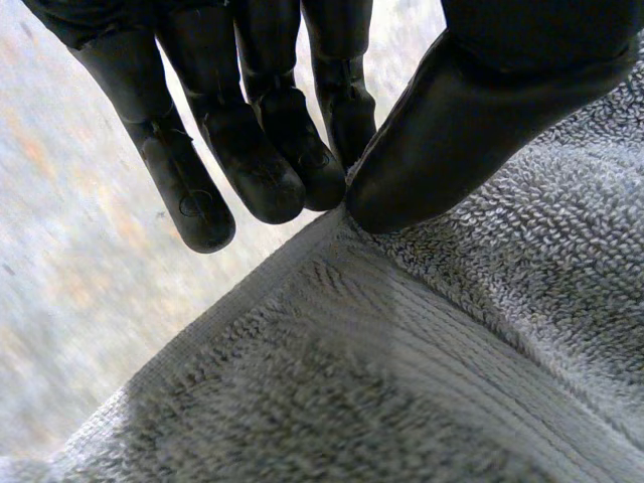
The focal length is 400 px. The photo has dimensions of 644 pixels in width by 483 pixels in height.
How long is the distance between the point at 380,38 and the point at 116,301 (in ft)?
1.987

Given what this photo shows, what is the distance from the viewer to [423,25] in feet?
2.388

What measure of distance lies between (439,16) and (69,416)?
0.878 m

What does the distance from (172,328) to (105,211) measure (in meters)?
0.181

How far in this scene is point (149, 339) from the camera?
518 millimetres

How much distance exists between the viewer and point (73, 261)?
508 mm

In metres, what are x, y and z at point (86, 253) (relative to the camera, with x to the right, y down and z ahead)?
(-0.310, 0.011, 0.513)

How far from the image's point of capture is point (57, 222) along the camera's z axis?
1.672 feet

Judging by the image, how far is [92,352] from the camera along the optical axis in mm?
500

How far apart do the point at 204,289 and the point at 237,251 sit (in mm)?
70

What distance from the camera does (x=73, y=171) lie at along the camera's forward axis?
1.717 feet

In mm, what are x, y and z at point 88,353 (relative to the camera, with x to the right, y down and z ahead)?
(-299, 139, 499)

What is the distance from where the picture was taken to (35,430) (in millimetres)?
472

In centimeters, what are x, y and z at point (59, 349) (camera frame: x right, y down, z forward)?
(-33.0, 13.2, 49.1)

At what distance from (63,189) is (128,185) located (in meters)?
0.079

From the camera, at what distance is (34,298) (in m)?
0.491

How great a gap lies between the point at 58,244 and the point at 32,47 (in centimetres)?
27.3

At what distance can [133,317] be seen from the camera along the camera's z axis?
51.8cm
